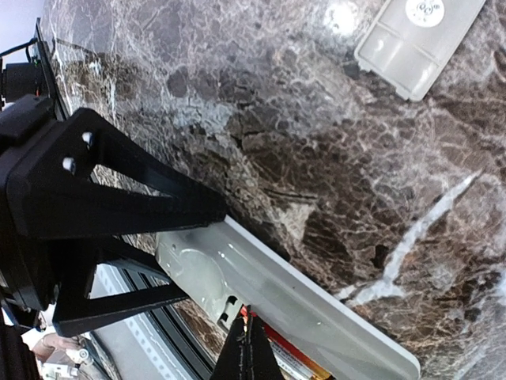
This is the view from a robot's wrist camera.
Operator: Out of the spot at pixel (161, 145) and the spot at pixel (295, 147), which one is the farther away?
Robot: spot at pixel (161, 145)
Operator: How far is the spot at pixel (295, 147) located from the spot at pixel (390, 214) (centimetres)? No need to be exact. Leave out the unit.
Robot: 4
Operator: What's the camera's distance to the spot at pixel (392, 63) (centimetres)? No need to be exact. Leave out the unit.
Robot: 6
